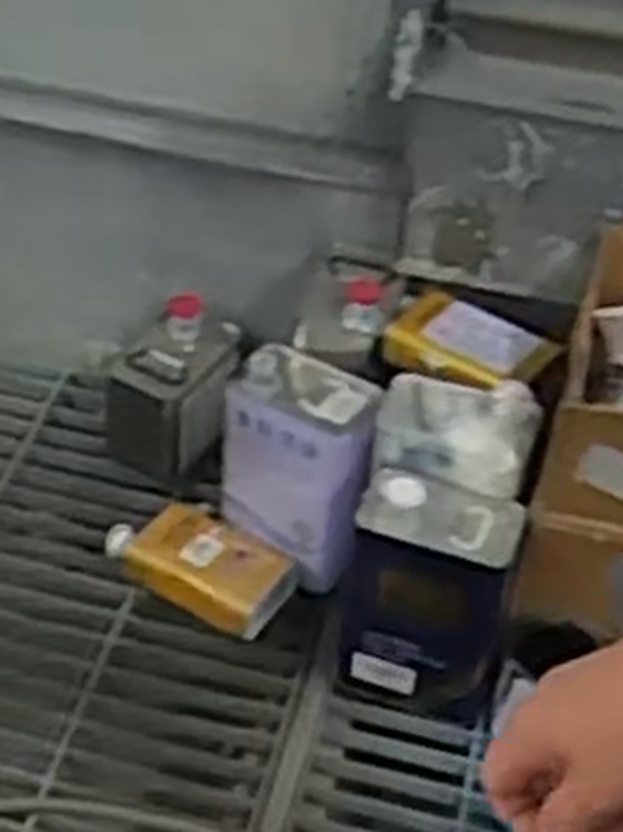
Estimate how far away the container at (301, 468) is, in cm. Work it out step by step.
Edges: (339, 368), (301, 587)
Physical span ~ 25.2 cm
Apparent span = sqrt((339 - 301)**2 + (587 - 368)**2) = 222 px
Focal length ~ 1500 px
Depth = focal length * physical span / apparent span = 1500 * 25.2 / 222 = 170.3 cm
